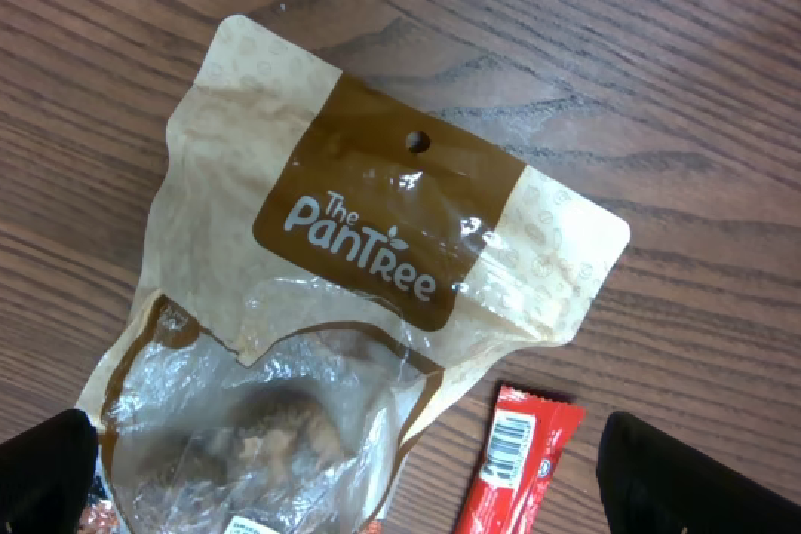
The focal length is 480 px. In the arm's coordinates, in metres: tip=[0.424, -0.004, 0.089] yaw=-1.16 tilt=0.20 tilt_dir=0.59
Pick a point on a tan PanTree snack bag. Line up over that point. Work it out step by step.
Tan PanTree snack bag: at (371, 257)
Where the gripper would land: (345, 318)
Gap right in the image: about 0.008 m
Gap up in the image: about 0.021 m
Image right, in the arm's axes = (cos(yaw), sin(yaw)) = (cos(-1.16), sin(-1.16)) = (0.399, -0.917)
Image up, in the arm's axes = (-sin(yaw), cos(yaw)) = (0.917, 0.399)
Move = gap right * image right + gap up * image up = 0.008 * (0.399, -0.917) + 0.021 * (0.917, 0.399) = (0.022, 0.001) m
New position = tip + move = (0.424, -0.004) + (0.022, 0.001) = (0.446, -0.003) m
Distance to move = sqrt(0.022^2 + 0.001^2) = 0.022 m
Lined up already (within 0.02 m)? 0.022 >= 0.02, so no
